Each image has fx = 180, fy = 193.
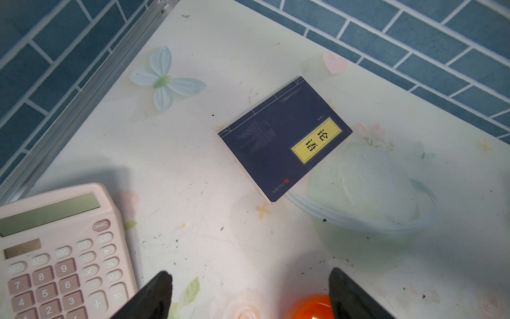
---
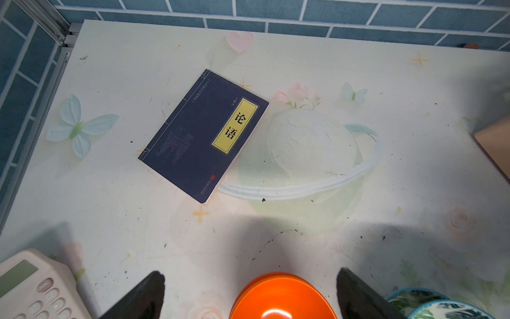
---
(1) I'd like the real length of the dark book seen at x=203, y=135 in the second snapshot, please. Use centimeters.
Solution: 18.2
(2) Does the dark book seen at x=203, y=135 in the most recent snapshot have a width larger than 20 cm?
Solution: No.
